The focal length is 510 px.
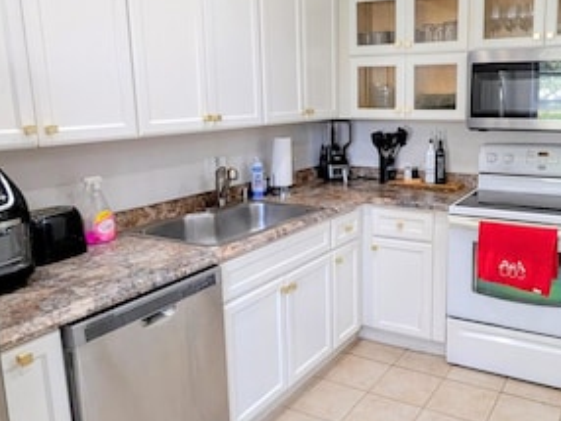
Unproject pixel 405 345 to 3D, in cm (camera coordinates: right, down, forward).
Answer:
(80, 83, 312)

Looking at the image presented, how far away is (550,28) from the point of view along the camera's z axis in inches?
98.6

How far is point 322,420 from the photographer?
251cm

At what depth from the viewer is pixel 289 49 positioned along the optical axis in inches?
114

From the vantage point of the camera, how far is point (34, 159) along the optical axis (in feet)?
7.17

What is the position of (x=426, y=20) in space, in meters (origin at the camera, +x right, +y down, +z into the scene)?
(0.91, -1.17, 2.97)

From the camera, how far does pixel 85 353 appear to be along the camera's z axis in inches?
64.5

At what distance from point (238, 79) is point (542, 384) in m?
2.25

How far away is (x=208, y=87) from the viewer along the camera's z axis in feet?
8.03

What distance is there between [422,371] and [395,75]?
5.90 feet

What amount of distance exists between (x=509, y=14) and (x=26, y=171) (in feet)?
8.20

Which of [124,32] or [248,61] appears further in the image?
[248,61]

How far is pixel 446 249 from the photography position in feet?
9.07

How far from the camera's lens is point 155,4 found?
2186 millimetres

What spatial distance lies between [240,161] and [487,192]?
1483 mm

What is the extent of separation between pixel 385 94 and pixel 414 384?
1771 mm

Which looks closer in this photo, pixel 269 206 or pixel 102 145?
pixel 102 145

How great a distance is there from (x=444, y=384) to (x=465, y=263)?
2.19 ft

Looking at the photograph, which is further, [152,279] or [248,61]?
[248,61]

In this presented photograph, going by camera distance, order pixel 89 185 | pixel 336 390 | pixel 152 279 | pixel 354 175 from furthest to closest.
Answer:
pixel 354 175, pixel 336 390, pixel 89 185, pixel 152 279

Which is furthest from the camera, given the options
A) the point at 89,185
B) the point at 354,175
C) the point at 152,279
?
the point at 354,175

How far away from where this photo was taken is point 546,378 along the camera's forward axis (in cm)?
254

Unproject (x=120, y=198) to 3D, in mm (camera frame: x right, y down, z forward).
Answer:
(-712, -63, 2504)
